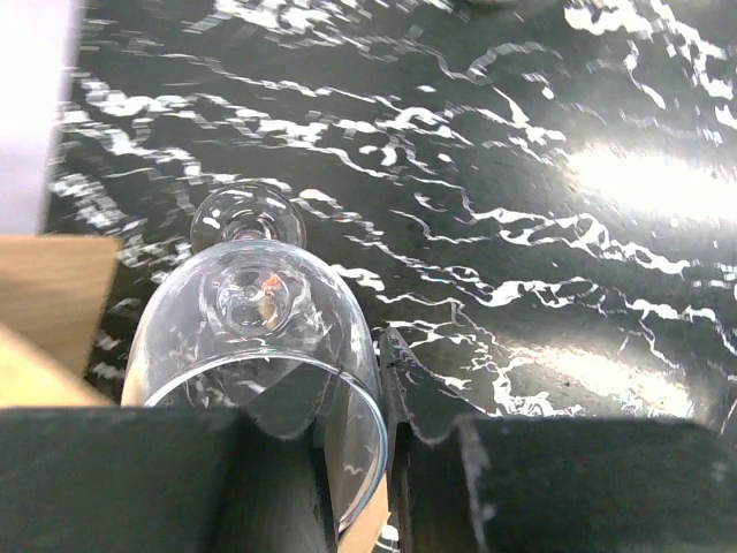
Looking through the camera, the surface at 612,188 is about 33.4 centimeters away.
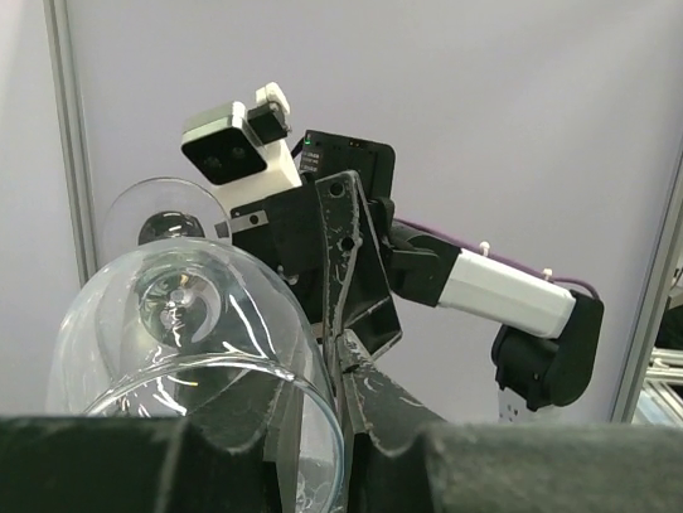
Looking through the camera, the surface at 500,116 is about 79.1 centimeters away.
